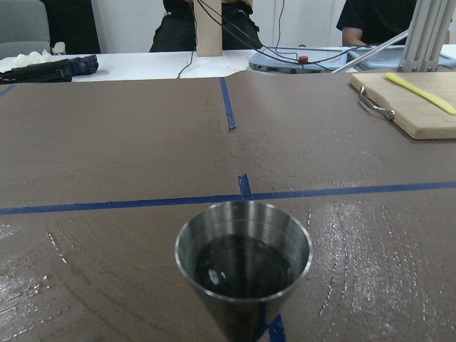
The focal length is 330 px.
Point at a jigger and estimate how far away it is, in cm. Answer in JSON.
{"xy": [243, 253], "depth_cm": 13.9}
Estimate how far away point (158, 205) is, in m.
0.318
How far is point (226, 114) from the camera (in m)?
0.503
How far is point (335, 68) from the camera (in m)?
0.976
